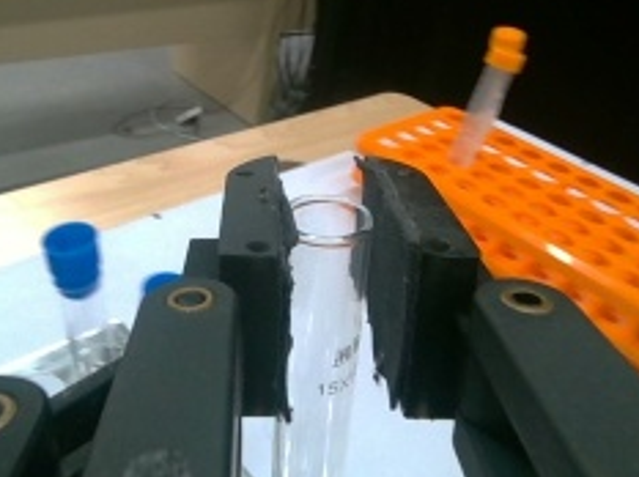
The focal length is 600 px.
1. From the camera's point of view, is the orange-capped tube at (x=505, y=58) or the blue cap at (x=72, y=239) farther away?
orange-capped tube
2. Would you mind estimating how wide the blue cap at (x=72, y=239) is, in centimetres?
1.4
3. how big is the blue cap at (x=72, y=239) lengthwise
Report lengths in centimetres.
2.2
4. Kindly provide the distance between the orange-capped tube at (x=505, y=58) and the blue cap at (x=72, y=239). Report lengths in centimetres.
31.5
